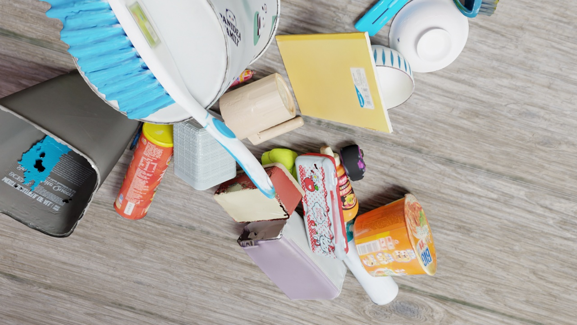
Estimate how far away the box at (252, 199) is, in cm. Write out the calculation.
Edges: (221, 206), (298, 183)
Physical size across the line of sight ≈ 14.7 cm
Apparent size = √((298 − 221)² + (206 − 183)²) = 80 px
Focal length ≈ 410 px
Distance from the camera = focal length × physical size ÷ apparent size = 410 × 14.7 ÷ 80 = 75.3 cm
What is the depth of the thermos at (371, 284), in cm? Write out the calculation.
Edges: (345, 222), (396, 296)
Physical size across the line of sight ≈ 18.6 cm
Apparent size = √((396 − 345)² + (296 − 222)²) = 90 px
Distance from the camera = focal length × physical size ÷ apparent size = 410 × 18.6 ÷ 90 = 84.7 cm
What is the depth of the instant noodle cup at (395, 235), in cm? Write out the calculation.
Edges: (353, 235), (432, 235)
Physical size across the line of sight ≈ 14.7 cm
Apparent size = 432 − 353 = 79 px
Distance from the camera = focal length × physical size ÷ apparent size = 410 × 14.7 ÷ 79 = 76.3 cm
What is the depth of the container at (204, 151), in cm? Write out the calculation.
Edges: (173, 124), (228, 180)
Physical size across the line of sight ≈ 13.9 cm
Apparent size = √((228 − 173)² + (180 − 124)²) = 78 px
Distance from the camera = focal length × physical size ÷ apparent size = 410 × 13.9 ÷ 78 = 73.1 cm
